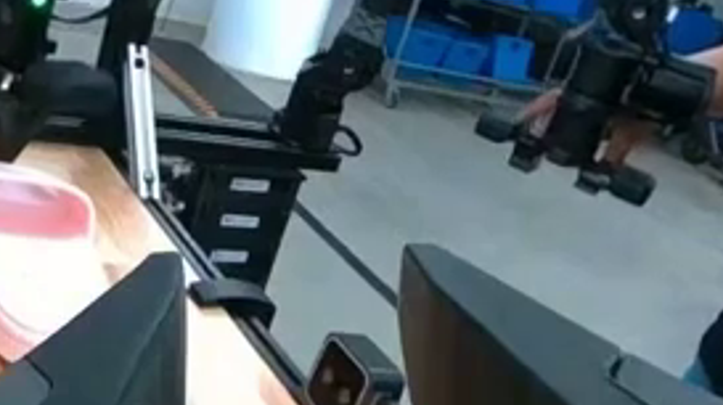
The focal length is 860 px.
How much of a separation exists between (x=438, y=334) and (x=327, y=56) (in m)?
0.85

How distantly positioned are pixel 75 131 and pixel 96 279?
0.992 feet

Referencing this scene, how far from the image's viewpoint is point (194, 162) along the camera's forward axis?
2.921 ft

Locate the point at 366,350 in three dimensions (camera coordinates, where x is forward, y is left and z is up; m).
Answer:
(0.508, -0.001, -0.085)

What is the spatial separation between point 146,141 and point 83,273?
240 mm

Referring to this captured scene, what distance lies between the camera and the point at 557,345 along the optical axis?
81mm

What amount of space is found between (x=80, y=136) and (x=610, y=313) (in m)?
2.97

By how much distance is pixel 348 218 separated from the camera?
3547 millimetres

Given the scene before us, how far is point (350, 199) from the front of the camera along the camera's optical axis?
375.9cm

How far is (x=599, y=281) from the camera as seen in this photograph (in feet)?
12.33

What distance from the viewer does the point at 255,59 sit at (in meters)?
5.20

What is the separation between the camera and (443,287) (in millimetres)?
94

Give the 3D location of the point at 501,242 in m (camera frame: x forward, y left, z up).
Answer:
(3.843, -0.583, -0.164)

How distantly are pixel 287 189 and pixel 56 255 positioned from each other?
43.0 centimetres

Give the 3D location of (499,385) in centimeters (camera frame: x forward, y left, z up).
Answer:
(8.2, -1.2, -1.6)

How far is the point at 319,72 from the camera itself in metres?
0.93

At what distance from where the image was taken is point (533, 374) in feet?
0.25
